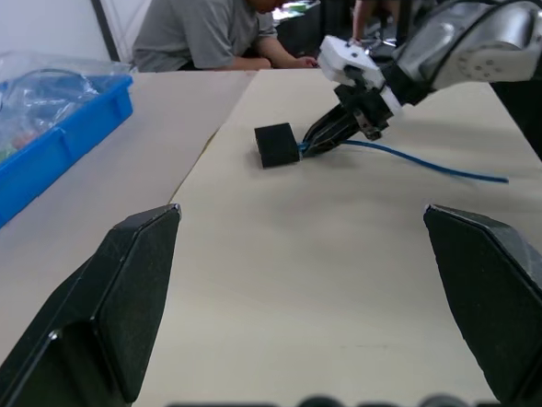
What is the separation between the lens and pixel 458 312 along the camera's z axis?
0.085 metres

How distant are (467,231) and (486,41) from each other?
30.0cm

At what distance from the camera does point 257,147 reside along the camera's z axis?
1.505 ft

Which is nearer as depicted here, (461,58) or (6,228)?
(461,58)

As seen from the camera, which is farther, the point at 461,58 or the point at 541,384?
the point at 461,58

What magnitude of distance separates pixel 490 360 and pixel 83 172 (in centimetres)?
47.8

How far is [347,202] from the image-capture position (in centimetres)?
35.9

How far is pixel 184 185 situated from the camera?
41.0 cm

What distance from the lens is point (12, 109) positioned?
0.451 metres

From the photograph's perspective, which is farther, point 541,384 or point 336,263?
point 336,263

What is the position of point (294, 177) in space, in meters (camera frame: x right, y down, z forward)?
(0.026, -0.029, 0.402)

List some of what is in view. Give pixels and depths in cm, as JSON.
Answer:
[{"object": "seated person", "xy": [213, 23], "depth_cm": 113.9}]

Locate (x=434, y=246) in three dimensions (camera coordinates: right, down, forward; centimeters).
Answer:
(4.5, 1.2, 9.8)

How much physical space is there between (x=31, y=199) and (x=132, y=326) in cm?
42.3

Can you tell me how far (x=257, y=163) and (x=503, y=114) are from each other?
0.328 meters

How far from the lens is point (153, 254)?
81 millimetres

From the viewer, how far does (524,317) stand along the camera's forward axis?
63 mm

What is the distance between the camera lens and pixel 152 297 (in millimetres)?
80
